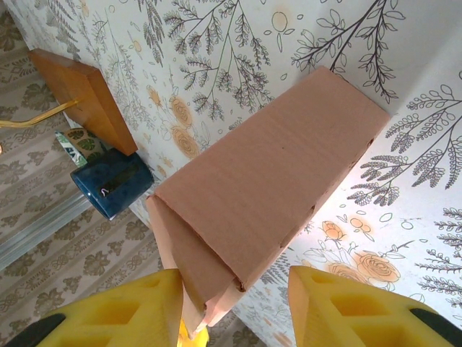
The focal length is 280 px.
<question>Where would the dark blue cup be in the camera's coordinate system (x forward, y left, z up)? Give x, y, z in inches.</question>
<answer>(15.1, 6.4, -0.3)</answer>
